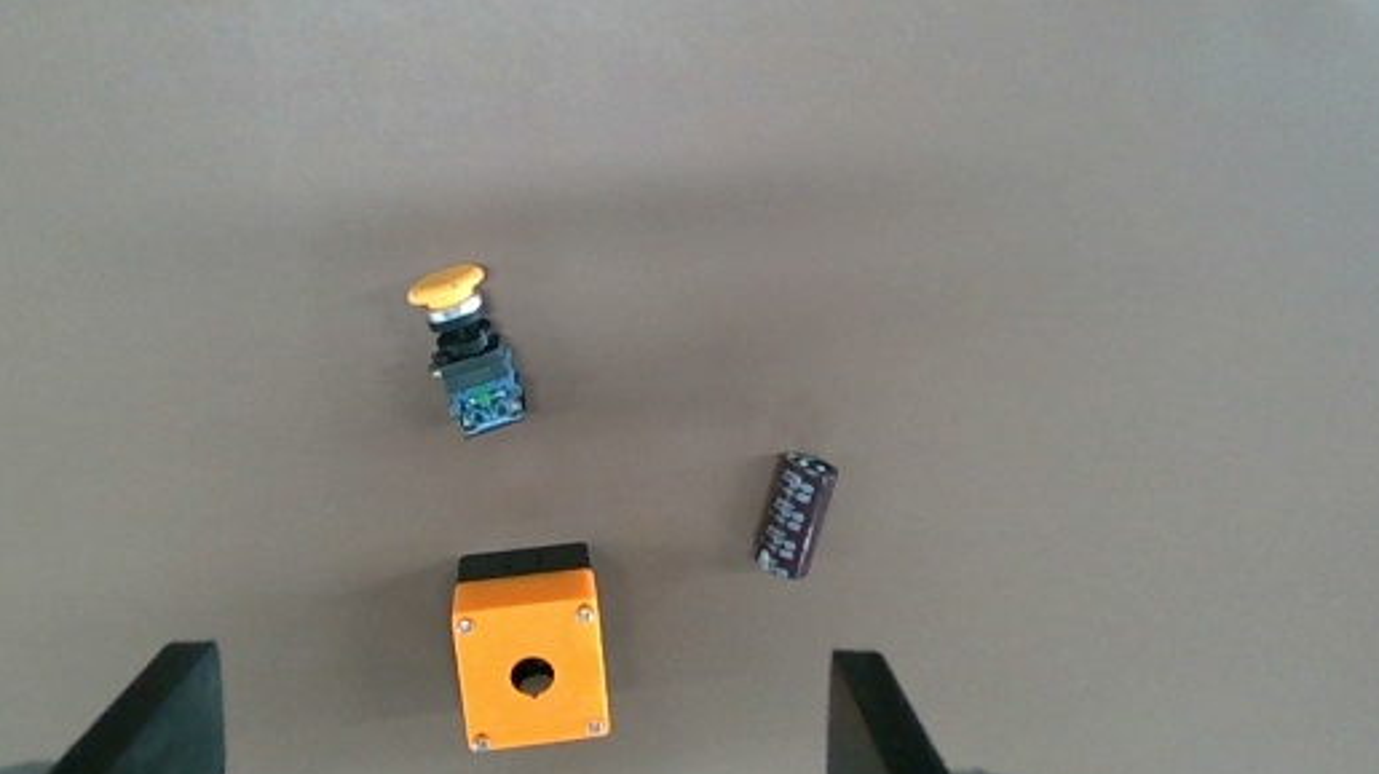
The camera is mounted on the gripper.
Tell me how wide the orange cube is.
A) 10.3 centimeters
B) 7.3 centimeters
B
Can you measure the orange cube at (x=528, y=649) to the orange-capped button at (x=467, y=354)?
A) 14.8 centimeters
B) 29.4 centimeters
A
depth from camera for the orange-capped button
A) 24.6 centimeters
B) 51.2 centimeters
B
